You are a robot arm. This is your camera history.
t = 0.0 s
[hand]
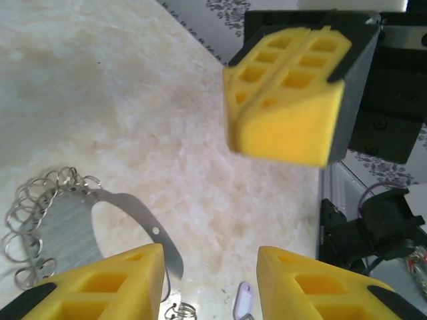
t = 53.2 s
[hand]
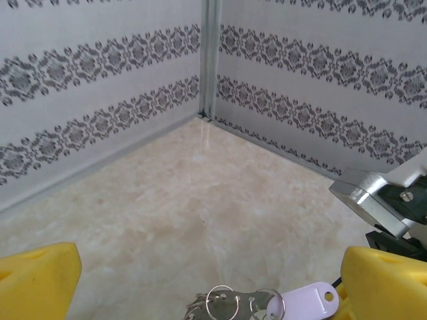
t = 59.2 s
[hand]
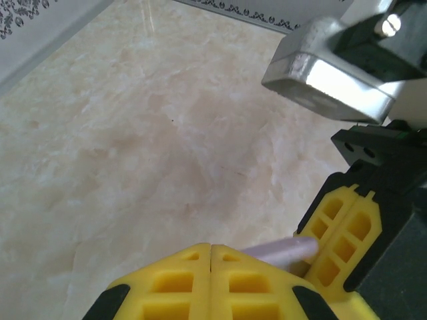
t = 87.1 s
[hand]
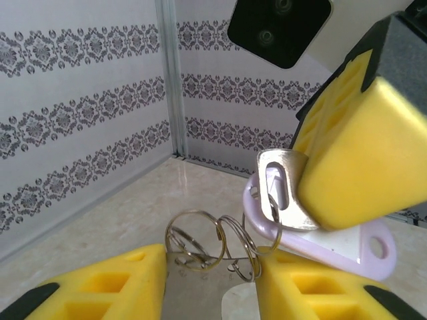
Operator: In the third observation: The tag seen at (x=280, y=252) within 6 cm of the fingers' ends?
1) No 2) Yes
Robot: 2
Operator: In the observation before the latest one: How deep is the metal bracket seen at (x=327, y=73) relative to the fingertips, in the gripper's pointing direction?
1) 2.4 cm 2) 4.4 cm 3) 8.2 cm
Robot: 1
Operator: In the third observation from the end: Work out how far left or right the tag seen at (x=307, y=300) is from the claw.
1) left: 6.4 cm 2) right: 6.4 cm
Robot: 2
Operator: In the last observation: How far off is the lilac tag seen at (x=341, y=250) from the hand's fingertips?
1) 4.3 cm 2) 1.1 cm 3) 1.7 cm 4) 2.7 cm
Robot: 1
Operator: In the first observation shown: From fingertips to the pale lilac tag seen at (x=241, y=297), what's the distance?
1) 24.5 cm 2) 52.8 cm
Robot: 1
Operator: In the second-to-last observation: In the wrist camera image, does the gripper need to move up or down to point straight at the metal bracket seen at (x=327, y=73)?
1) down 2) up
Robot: 2
